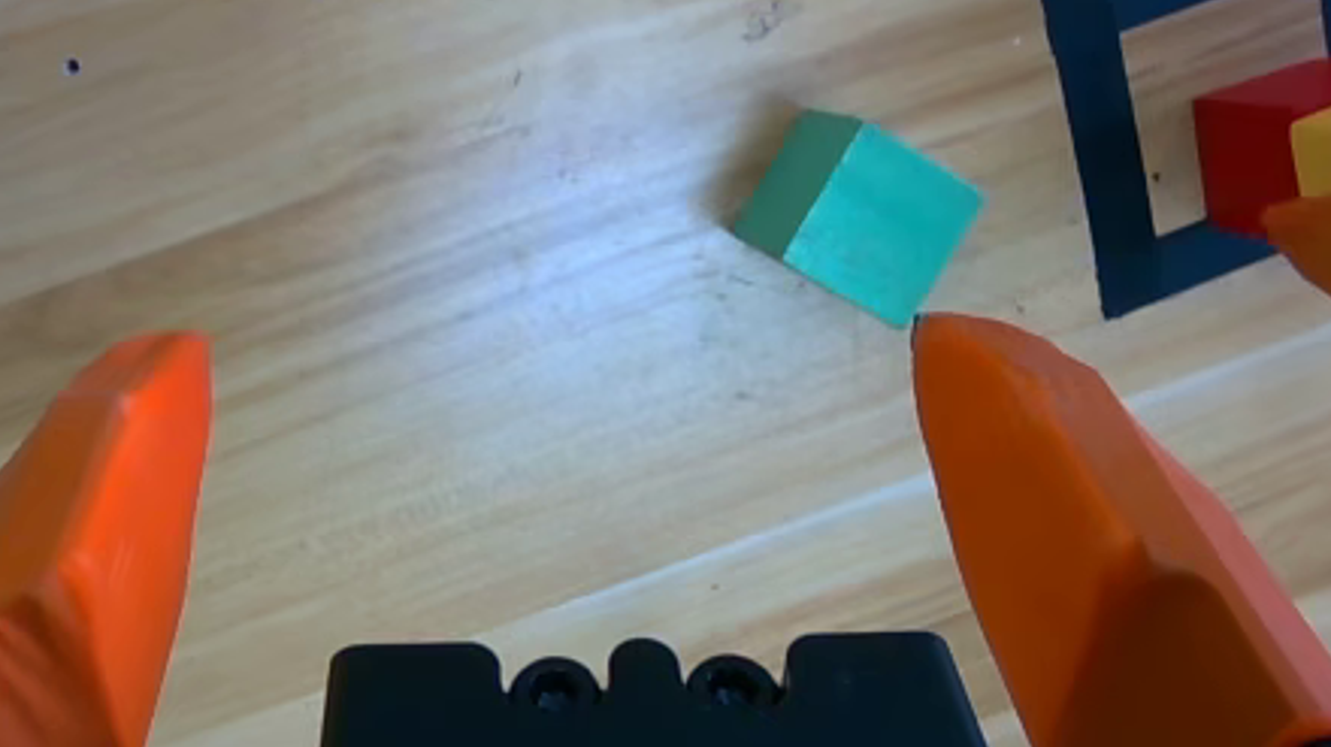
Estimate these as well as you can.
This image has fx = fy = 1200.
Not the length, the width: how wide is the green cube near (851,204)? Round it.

about 5 centimetres

